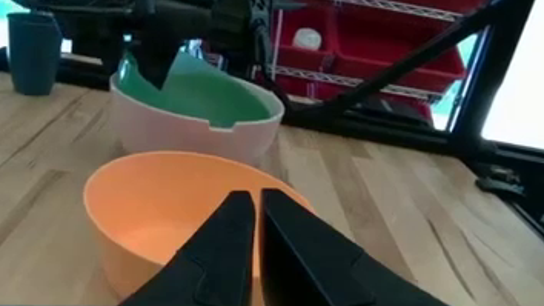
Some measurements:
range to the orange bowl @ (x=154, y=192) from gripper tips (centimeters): 31.1
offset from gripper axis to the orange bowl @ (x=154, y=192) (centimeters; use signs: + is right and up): (-5.0, -13.4)
